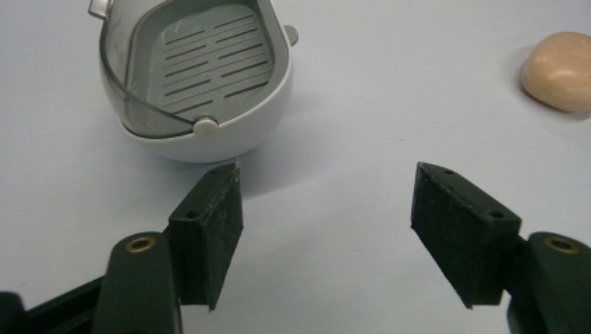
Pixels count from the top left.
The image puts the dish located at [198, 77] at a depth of 0.17 m.
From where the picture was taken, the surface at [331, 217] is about 0.16 m away.
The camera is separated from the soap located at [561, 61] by 0.22 m.
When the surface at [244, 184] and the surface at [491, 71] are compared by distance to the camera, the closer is the surface at [244, 184].
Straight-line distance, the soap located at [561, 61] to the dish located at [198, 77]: 0.26 m.
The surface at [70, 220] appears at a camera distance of 0.15 m.
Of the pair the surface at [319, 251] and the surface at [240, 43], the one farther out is the surface at [240, 43].
